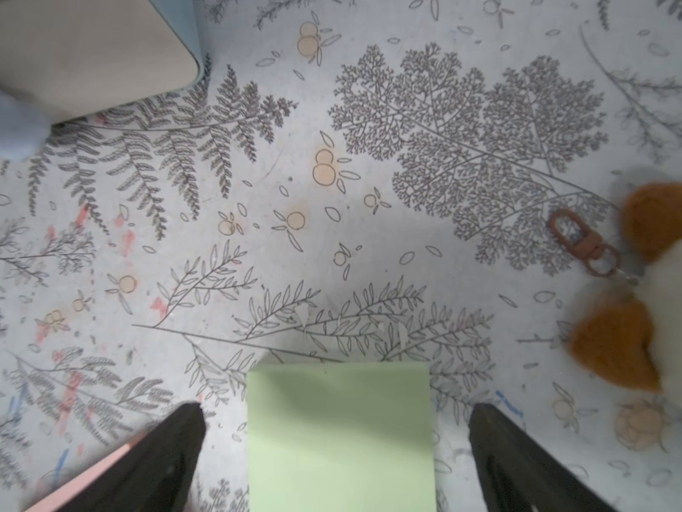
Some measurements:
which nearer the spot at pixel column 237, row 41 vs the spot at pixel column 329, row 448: the spot at pixel column 329, row 448
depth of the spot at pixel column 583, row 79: 0.128 metres
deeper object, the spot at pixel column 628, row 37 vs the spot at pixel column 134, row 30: the spot at pixel column 628, row 37
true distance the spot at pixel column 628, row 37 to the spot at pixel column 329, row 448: 0.207 metres
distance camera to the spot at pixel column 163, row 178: 0.141 metres
